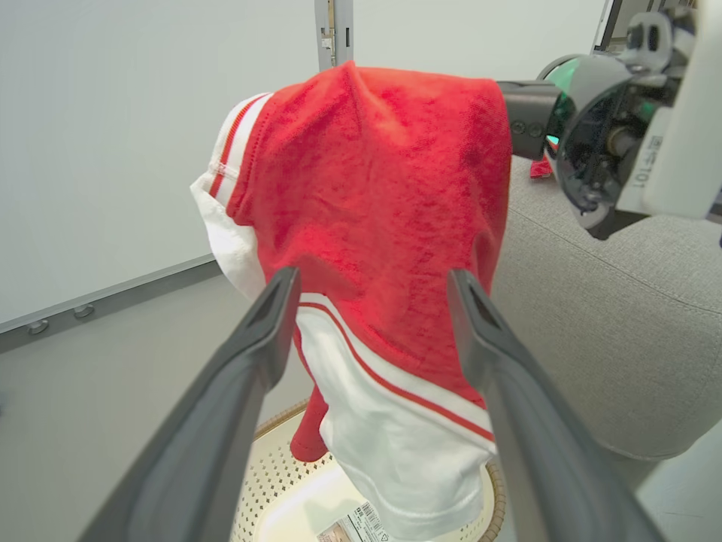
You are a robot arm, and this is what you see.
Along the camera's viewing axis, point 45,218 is 61.8 centimetres out.
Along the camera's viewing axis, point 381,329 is 16.6 centimetres out.
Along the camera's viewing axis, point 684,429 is 39.9 centimetres out.
